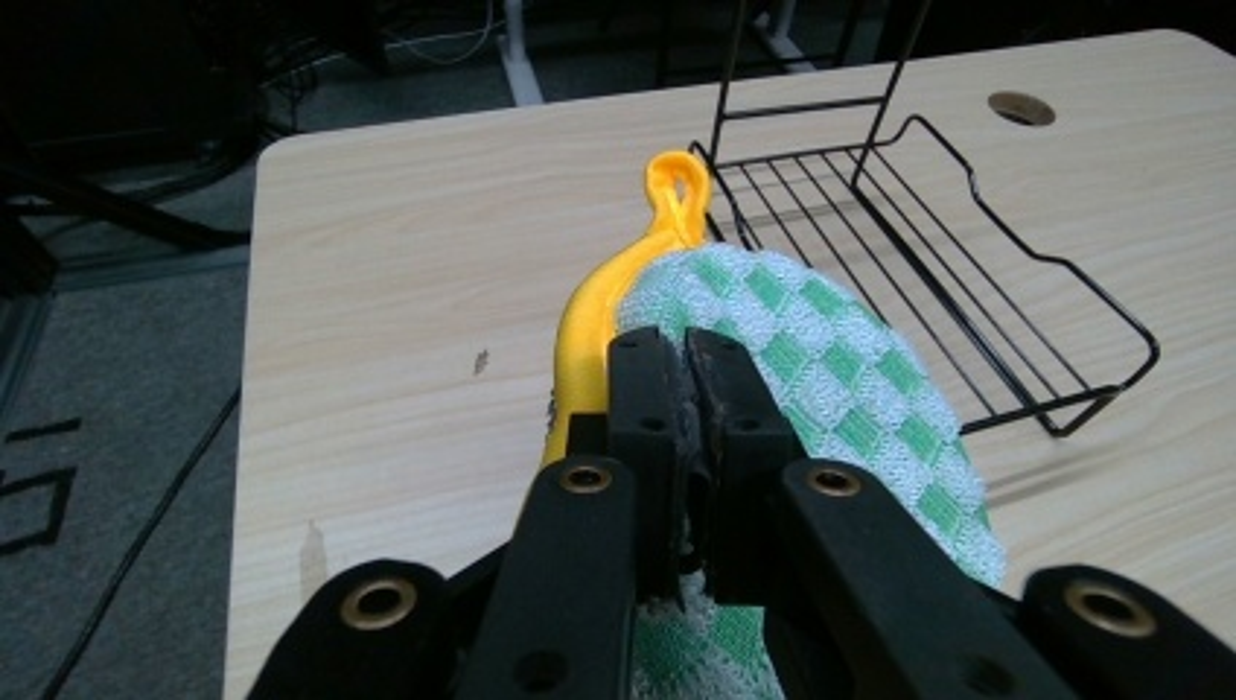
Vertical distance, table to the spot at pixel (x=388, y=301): 0 cm.
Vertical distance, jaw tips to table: 16 cm.
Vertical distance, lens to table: 25 cm.
